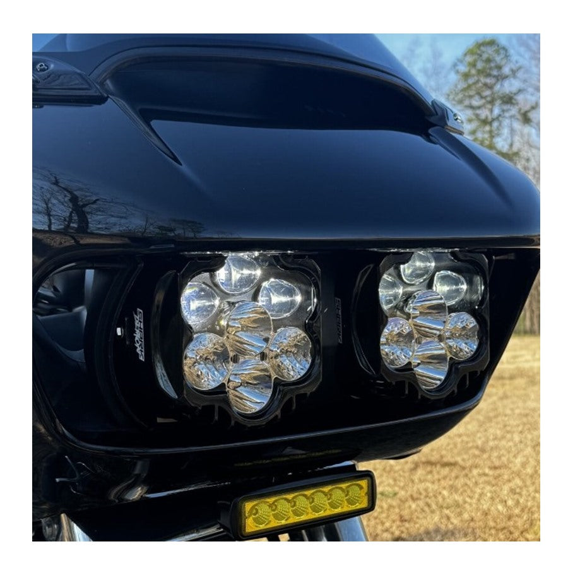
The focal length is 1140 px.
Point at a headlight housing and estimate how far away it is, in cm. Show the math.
Location: (245, 334)
Opposite edges: (217, 411), (272, 254)
Size in pixels = sqrt((272 - 217)^2 + (411 - 254)^2) = 166 px
Actual size: about 12.3 cm
Depth = focal length * actual size / size in pixels = 1140 * 12.3 / 166 = 84.5 cm
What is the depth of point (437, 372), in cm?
93.4
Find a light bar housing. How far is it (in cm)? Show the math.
Location: (301, 505)
Opposite edges: (221, 521), (374, 488)
Size in pixels = sqrt((374 - 221)^2 + (521 - 488)^2) = 157 px
Actual size: about 12.5 cm
Depth = focal length * actual size / size in pixels = 1140 * 12.5 / 157 = 90.8 cm
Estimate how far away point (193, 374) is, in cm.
83.6
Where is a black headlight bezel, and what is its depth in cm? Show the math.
Location: (310, 413)
Opposite edges: (34, 379), (511, 330)
Size in pixels = sqrt((511 - 34)^2 + (379 - 330)^2) = 480 px
Actual size: about 36.8 cm
Depth = focal length * actual size / size in pixels = 1140 * 36.8 / 480 = 87.4 cm
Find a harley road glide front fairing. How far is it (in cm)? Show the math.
Location: (255, 281)
Opposite edges: (81, 538), (399, 65)
Size in pixels = sqrt((399 - 81)^2 + (538 - 65)^2) = 570 px
Actual size: about 43.2 cm
Depth = focal length * actual size / size in pixels = 1140 * 43.2 / 570 = 86.4 cm
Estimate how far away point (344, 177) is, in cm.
86.2
